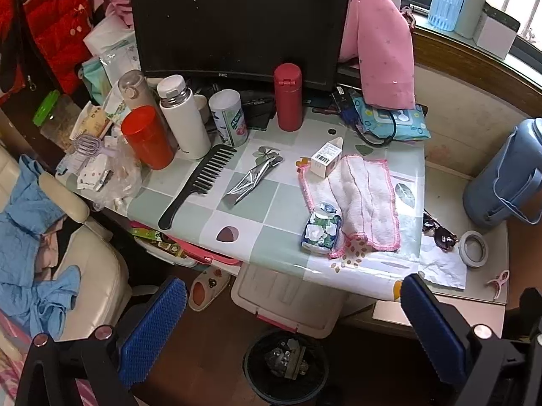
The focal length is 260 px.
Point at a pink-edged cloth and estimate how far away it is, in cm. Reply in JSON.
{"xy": [358, 199], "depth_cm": 45.7}
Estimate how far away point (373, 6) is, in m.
0.370
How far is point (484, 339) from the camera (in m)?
0.060
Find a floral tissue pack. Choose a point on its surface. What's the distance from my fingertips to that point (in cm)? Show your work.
Where the fingertips would meet: pixel (292, 271), depth ≈ 13.1 cm
Floral tissue pack: pixel (322, 227), depth ≈ 44.8 cm
Forward = object depth - fingertip depth = 44.8 - 13.1 = 31.7 cm
Right of the fingertips ≈ 5.1 cm
Down from the fingertips ≈ 0.7 cm
Straight-line distance = √(forward² + right² + down²) = √(31.7² + 5.1² + 0.7²) = 32.1 cm
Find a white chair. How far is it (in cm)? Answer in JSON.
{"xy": [99, 280], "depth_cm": 66.0}
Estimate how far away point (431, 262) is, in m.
0.562
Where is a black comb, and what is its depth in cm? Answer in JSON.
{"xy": [197, 184], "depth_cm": 52.6}
